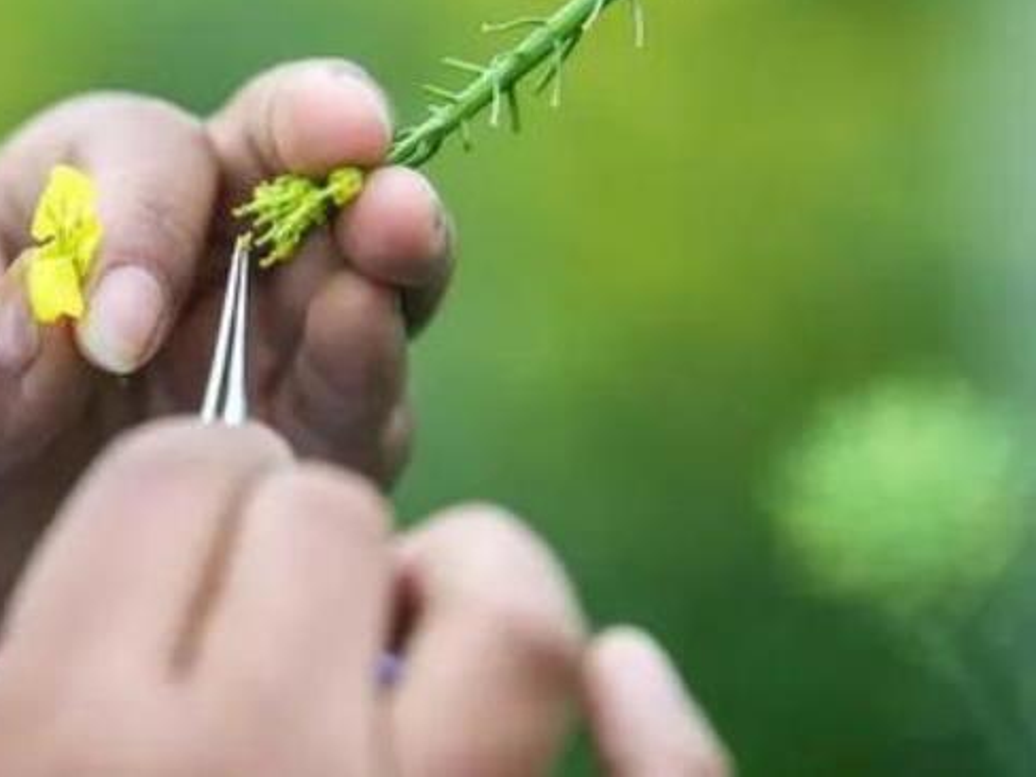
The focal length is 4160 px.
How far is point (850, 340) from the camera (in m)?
0.905
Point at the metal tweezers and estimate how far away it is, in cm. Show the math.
Location: (230, 347)
Endpoints: (221, 425), (243, 236)
Size in the image = √((243 - 221)² + (425 - 236)²) = 190 px
Actual size ≈ 2.9 cm
Depth = focal length × actual size / size in the image = 4160 × 2.9 / 190 = 63.5 cm
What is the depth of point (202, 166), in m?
0.743
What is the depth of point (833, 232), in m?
0.914
